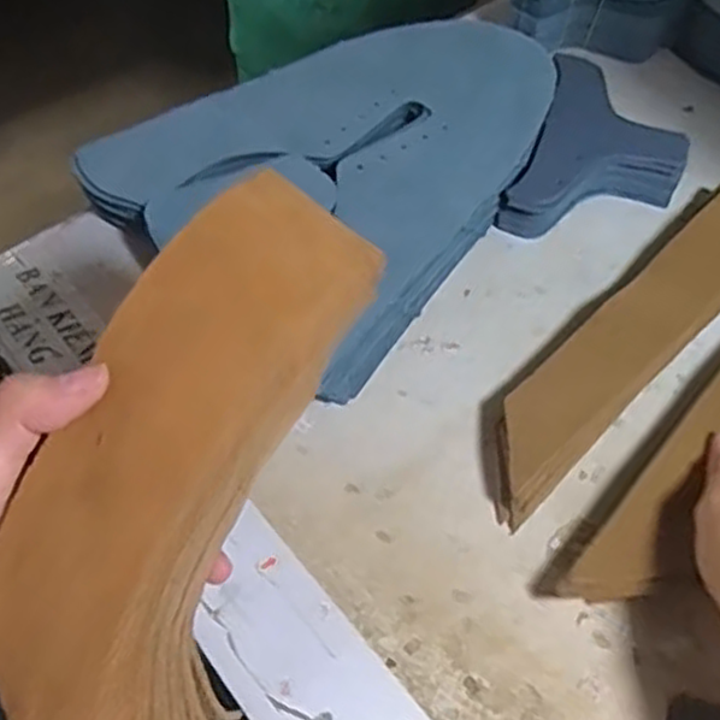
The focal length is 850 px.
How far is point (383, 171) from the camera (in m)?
0.502
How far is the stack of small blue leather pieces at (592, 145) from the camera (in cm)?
52.2
